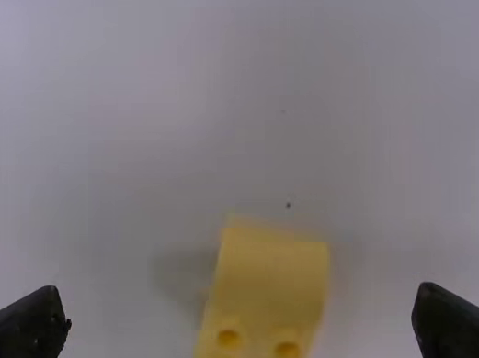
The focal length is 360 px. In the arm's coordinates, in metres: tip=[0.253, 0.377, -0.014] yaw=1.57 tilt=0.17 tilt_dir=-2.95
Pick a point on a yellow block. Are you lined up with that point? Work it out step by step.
Yellow block: at (265, 304)
Spot straight below the gripper: (239, 305)
Gap right in the picture ≈ 0.007 m
Gap up in the picture ≈ 0.002 m
Picture right, in the arm's axes = (cos(yaw), sin(yaw)) = (cos(1.57), sin(1.57)) = (0.001, 1.000)
Picture up, in the arm's axes = (-sin(yaw), cos(yaw)) = (-1.000, 0.001)
Move = gap right * picture right + gap up * picture up = 0.007 * (0.001, 1.000) + 0.002 * (-1.000, 0.001) = (-0.002, 0.007) m
Goal = tip + move = (0.253, 0.377) + (-0.002, 0.007) = (0.251, 0.384) m
Length of the move = sqrt((-0.002)^2 + 0.007^2) = 0.007 m
Lined up (within 0.02 m)? 0.007 < 0.02, so yes
